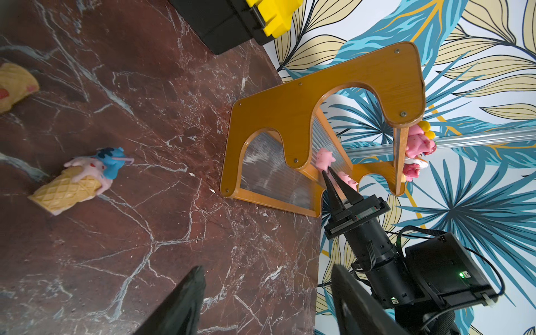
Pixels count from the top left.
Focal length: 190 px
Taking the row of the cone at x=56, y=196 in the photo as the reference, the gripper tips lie below it.
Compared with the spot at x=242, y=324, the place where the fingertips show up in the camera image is higher.
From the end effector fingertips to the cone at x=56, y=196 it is 19.5 cm.
